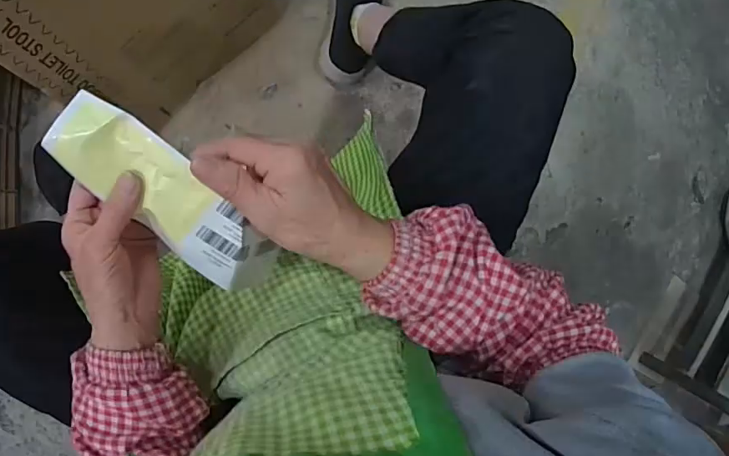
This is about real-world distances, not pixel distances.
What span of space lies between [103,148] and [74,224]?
66 millimetres

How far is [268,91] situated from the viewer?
2.591 ft

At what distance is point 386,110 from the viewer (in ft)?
2.737

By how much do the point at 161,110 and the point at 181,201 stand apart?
46.4cm

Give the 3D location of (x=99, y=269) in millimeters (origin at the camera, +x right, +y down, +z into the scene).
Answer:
(-181, 31, 319)

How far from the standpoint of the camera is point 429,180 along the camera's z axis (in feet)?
1.522

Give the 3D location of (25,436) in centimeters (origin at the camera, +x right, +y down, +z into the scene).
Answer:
(-64.1, 42.1, 77.6)

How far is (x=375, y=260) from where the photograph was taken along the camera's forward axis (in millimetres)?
340

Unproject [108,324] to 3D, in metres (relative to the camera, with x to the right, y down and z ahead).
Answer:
(-0.181, 0.072, 0.330)

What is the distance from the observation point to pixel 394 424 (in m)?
0.264

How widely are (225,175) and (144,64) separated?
41.2 centimetres

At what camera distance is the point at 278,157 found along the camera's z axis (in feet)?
1.015

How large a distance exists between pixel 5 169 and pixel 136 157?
56.1cm

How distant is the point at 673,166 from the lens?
0.963 metres

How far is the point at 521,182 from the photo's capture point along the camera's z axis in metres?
0.449

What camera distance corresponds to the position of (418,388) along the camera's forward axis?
11.63 inches
